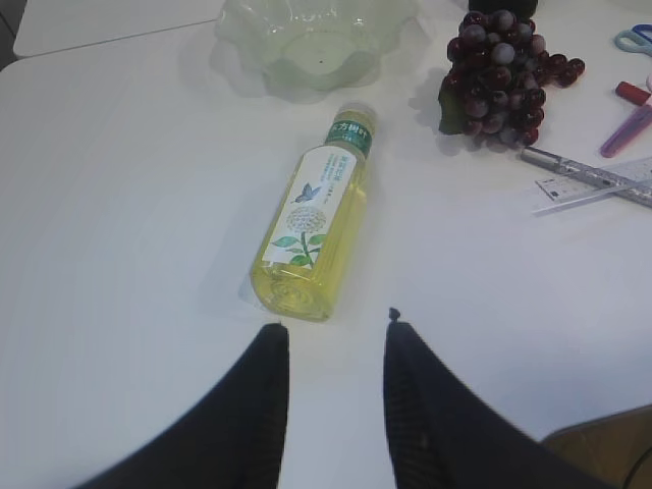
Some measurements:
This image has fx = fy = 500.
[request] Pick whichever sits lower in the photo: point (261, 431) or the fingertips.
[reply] In the photo, point (261, 431) appears lower than the fingertips.
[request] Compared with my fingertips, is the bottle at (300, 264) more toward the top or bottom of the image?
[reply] The bottle at (300, 264) is nearer the top of the image than the fingertips.
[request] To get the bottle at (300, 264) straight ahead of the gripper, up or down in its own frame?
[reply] Shift down.
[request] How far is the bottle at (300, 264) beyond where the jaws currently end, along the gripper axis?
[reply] That'd be 21.2 cm.
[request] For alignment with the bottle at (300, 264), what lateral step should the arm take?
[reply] About 2.2 cm left, I think.
